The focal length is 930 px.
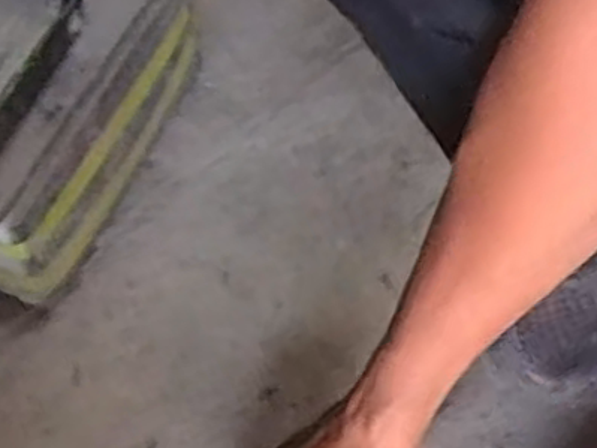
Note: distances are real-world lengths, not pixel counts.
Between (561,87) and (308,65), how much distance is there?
0.45 m

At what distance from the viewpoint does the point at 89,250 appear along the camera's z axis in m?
0.66

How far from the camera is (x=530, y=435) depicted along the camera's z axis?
602mm

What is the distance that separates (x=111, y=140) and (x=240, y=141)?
0.12m

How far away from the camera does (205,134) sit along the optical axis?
735 millimetres

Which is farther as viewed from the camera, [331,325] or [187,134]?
[187,134]

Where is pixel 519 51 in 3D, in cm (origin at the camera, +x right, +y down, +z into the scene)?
(8.3, -6.4, 35.0)

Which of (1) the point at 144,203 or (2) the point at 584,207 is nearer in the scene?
(2) the point at 584,207

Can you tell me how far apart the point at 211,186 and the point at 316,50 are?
6.19 inches

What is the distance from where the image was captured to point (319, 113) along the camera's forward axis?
0.74 metres

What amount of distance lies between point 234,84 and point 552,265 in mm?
440

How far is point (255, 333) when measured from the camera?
0.64 m

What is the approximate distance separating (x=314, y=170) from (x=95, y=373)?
0.740 ft

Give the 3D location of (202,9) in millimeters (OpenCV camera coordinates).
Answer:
(-82, -182, 815)

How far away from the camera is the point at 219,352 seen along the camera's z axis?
24.98 inches

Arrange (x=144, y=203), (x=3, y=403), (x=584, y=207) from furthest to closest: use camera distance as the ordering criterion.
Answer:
(x=144, y=203)
(x=3, y=403)
(x=584, y=207)

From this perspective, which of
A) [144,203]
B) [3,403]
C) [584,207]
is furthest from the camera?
[144,203]

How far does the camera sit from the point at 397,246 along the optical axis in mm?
681

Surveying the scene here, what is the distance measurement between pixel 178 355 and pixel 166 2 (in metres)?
0.25

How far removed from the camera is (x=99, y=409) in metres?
0.61

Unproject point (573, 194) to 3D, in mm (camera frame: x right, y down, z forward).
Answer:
(106, -11, 355)

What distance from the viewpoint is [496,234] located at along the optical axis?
37.0cm
